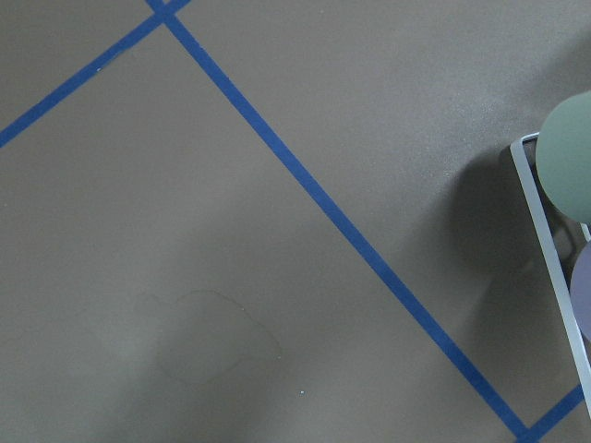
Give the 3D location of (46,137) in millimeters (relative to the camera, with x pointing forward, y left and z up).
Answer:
(310, 182, 61)

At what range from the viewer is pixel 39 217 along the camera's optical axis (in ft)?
1.002

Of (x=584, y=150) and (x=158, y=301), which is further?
(x=158, y=301)

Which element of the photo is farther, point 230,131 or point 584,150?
point 230,131

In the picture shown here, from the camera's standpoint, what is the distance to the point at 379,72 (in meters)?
0.311

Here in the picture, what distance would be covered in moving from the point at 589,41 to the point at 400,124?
0.154 m

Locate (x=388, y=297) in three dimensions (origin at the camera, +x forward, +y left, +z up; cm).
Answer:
(29.8, -6.5, -5.4)

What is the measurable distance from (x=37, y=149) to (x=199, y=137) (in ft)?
0.391

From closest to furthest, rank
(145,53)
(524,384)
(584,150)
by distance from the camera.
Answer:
(584,150) < (524,384) < (145,53)

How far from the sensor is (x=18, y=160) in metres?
0.309

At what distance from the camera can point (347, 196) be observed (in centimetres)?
30.4

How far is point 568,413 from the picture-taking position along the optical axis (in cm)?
29.1

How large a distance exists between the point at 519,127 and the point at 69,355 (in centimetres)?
35.8

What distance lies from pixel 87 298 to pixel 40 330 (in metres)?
0.040

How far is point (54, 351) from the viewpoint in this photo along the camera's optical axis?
29.8 cm

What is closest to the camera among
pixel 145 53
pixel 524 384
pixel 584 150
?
pixel 584 150

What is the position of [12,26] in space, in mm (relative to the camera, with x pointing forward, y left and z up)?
(318, 213, 146)

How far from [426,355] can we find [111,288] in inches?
8.87

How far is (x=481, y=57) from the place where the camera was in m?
0.311

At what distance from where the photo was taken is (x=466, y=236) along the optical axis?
30.1cm

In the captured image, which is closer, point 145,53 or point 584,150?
point 584,150

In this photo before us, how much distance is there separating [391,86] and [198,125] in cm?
14.4

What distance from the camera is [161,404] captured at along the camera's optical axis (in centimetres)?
29.4
